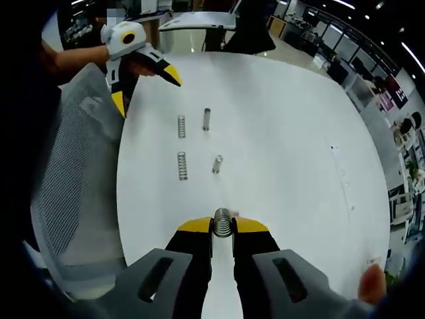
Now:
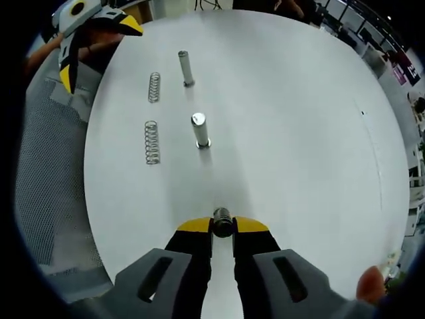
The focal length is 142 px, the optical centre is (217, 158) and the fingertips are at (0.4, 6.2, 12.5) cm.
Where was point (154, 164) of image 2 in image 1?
[184, 180]
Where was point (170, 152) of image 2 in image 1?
[195, 174]
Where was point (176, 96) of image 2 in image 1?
[197, 135]
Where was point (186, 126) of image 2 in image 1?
[204, 158]
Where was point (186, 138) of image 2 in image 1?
[205, 166]
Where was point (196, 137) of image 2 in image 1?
[213, 166]
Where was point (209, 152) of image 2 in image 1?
[219, 176]
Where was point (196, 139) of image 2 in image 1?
[212, 167]
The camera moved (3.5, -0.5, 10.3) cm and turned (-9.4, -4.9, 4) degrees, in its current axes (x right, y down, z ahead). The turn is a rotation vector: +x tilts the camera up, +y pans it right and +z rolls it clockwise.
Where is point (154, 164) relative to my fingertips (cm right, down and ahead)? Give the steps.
Same point in image 1: (184, 180)
Lens distortion: small
Without the rotation = (184, 180) rotated by (9.4, 4.9, -4) degrees = (198, 158)
Parallax in x = 198 - 154 = 44 px
Pixels from centre = 198 - 217 = -19 px
Depth = (focal length * move right - pixels from centre * move ahead) / parallax = (142 * 3.5 - (-19) * 10.3) / 44 = (497 - (-195.7)) / 44 = 692.7 / 44 = 15.7 cm
Right of the camera ≈ -7.5 cm
Down from the camera ≈ 0.7 cm
Offset = (right, down, depth) - fingertips = (-7.5, 0.7, 15.7) - (0.4, 6.2, 12.5) = (-7.9, -5.5, 3.2) cm
Between the fingers? no
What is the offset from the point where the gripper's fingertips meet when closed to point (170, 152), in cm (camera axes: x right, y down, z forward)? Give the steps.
Same point in image 1: (195, 174)
Lens distortion: small
Without the rotation = (195, 174) rotated by (9.4, 4.9, -4) degrees = (208, 152)
Parallax in x = 208 - 170 = 38 px
Pixels from centre = 208 - 217 = -9 px
Depth = (focal length * move right - pixels from centre * move ahead) / parallax = (142 * 3.5 - (-9) * 10.3) / 38 = (497 - (-92.7)) / 38 = 589.7 / 38 = 15.5 cm
Right of the camera ≈ -5.3 cm
Down from the camera ≈ -0.7 cm
Offset = (right, down, depth) - fingertips = (-5.3, -0.7, 15.5) - (0.4, 6.2, 12.5) = (-5.7, -6.9, 3.0) cm
Between the fingers? no
